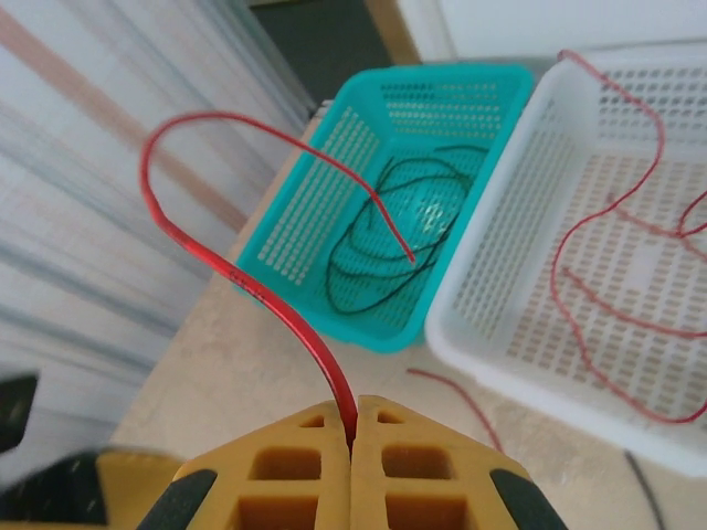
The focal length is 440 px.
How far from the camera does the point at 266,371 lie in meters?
0.57

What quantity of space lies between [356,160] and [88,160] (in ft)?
1.22

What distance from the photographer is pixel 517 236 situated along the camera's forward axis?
445 millimetres

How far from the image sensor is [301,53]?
807 mm

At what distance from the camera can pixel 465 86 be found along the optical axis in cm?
52.9

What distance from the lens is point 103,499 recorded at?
25.7 cm

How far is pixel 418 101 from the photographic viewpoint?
1.923ft

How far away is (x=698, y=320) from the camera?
1.220 ft

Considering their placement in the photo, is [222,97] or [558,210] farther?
[222,97]

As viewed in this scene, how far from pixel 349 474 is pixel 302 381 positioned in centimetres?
49.3

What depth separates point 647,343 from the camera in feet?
1.25

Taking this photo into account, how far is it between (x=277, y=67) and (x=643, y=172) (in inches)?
22.98

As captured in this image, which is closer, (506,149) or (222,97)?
(506,149)

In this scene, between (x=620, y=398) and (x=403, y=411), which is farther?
(x=620, y=398)

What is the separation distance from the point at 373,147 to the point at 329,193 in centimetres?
10.8

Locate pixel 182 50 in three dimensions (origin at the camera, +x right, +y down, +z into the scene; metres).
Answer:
(-0.254, -0.320, 0.652)

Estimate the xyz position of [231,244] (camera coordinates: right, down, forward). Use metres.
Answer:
(-0.223, -0.033, 0.812)

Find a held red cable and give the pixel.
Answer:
(236, 276)
